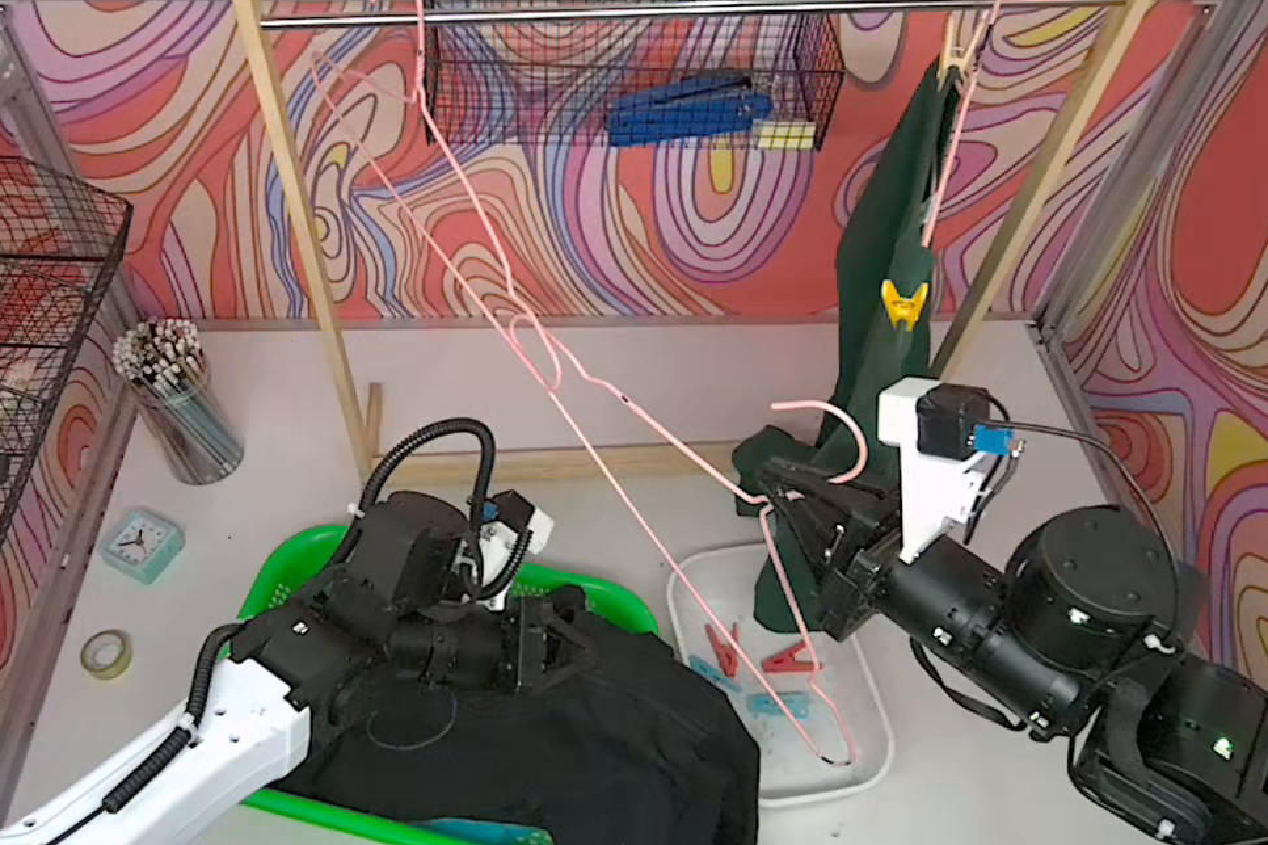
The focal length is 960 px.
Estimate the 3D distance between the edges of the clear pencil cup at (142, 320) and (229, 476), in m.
0.20
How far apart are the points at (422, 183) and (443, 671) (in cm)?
64.4
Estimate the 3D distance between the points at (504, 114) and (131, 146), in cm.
40.9
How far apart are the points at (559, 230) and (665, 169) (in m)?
0.15
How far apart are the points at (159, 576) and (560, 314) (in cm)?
58.1
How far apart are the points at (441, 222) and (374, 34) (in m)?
0.23
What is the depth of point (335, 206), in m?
1.14
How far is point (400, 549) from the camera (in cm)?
59.7
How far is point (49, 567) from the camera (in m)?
1.06
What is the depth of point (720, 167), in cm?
110.9
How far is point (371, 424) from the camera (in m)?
1.10
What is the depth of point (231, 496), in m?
1.08
